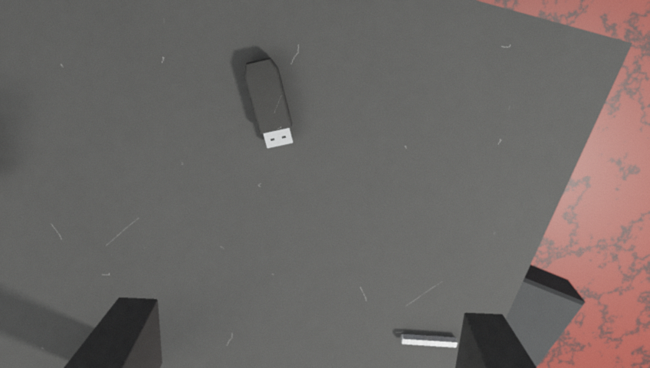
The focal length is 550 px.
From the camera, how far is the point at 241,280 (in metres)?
0.331

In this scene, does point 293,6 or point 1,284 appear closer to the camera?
point 293,6

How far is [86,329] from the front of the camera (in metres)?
0.342

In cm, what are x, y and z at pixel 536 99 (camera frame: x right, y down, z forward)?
(11.3, -4.5, 29.1)

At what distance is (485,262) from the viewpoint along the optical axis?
1.081 feet

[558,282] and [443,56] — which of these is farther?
[558,282]

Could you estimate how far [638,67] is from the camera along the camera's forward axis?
101.6cm

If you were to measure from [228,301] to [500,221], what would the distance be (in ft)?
0.560

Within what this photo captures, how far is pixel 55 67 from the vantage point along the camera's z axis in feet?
0.914

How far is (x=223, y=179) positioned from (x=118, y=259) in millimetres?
83

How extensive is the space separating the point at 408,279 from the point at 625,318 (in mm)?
1132

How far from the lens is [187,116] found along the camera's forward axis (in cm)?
29.0

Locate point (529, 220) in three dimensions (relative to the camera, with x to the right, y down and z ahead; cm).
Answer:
(11.9, 2.1, 31.9)

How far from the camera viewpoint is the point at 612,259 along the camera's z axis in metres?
1.177

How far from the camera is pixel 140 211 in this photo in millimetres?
311

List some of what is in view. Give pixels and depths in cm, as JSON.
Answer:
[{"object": "plug", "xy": [268, 101], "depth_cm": 27.9}]

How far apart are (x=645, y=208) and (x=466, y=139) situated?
3.346 feet

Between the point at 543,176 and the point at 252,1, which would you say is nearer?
the point at 252,1
